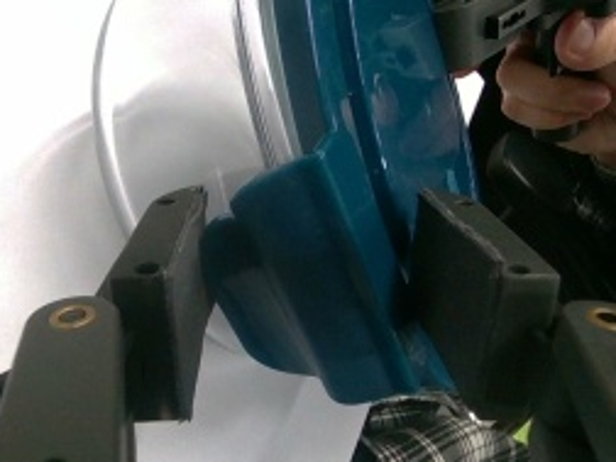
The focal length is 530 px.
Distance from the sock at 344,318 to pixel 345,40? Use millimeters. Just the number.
No sock in this image

Which one's nearer, pixel 270,233 or pixel 602,201?
pixel 270,233

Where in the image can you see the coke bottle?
Coke bottle not visible

Locate the glossy teal lid with one point.
370,108

